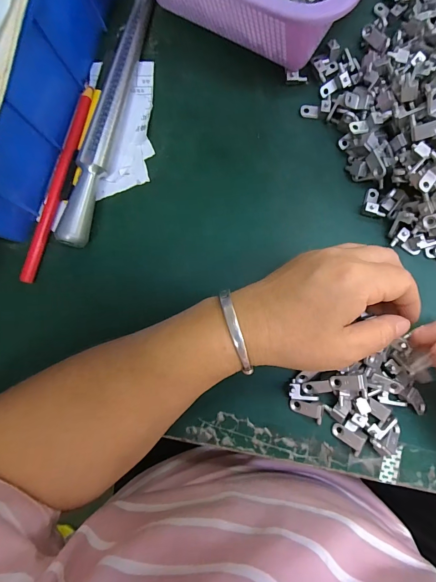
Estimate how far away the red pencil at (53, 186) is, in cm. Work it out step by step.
Edges: (89, 86), (24, 283)
Actual size across the line of sight ≈ 16.2 cm
Size in the image = √((89 − 24)² + (283 − 86)²) = 207 px
Focal length ≈ 330 px
Distance = focal length × actual size ÷ size in the image = 330 × 16.2 ÷ 207 = 25.8 cm
